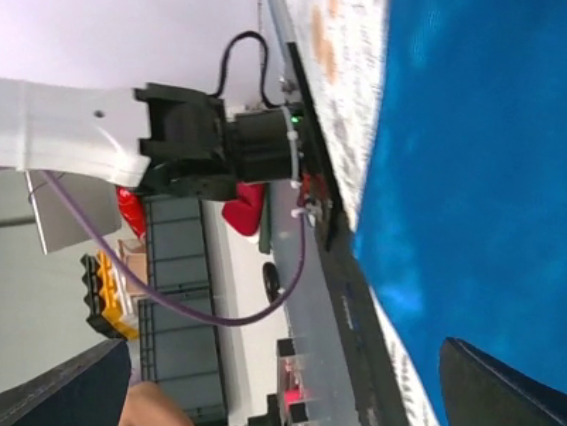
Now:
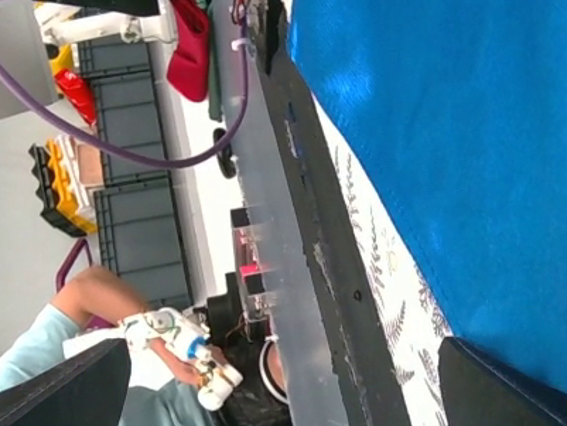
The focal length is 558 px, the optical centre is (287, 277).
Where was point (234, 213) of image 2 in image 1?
[280, 343]
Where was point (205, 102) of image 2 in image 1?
[255, 237]
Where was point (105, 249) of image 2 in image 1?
[145, 356]
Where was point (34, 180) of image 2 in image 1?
[83, 287]
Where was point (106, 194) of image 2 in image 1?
[150, 303]
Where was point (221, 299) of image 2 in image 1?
[261, 419]
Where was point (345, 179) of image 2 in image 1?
[401, 371]
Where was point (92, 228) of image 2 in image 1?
[134, 334]
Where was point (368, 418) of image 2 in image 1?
out of view
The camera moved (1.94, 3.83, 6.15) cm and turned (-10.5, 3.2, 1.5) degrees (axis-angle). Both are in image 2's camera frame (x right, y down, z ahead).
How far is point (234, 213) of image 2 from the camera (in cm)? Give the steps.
In image 1: (280, 343)
Lens distortion: small
Corrected for the turn = (280, 343) rotated by (10.5, -3.2, -1.5) degrees = (249, 241)
Parallax in y = 241 - 213 = 28 px
Pixels from centre = 241 - 277 = -36 px
Depth = (focal length * move down - pixels from centre * move ahead) / parallax = (558 * 3.83 - (-36) * 6.15) / 28 = (2137.14 - (-221.4)) / 28 = 2358.54 / 28 = 84.2 cm
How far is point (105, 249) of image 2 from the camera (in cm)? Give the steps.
In image 1: (145, 356)
Lens distortion: small
Corrected for the turn = (145, 356) rotated by (10.5, -3.2, -1.5) degrees = (114, 258)
Parallax in x = 114 - 105 = 9 px, too small to triangulate
Depth: about 239.8 cm
